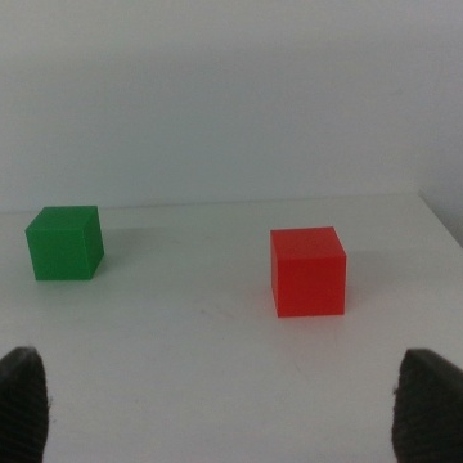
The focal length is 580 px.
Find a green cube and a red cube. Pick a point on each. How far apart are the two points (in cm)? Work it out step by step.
Green cube: pixel (64, 238), depth: about 50.2 cm
Red cube: pixel (308, 250), depth: about 42.7 cm
Gap in the image plane: about 19.4 cm
Depth gap = 50.2 - 42.7 = 7.5 cm
Total distance = sqrt(gap in the image plane^2 + depth gap^2) = sqrt(19.4^2 + 7.5^2) = 20.8 cm
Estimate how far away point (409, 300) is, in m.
0.458
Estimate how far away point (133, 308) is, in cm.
47.6
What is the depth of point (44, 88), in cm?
61.5
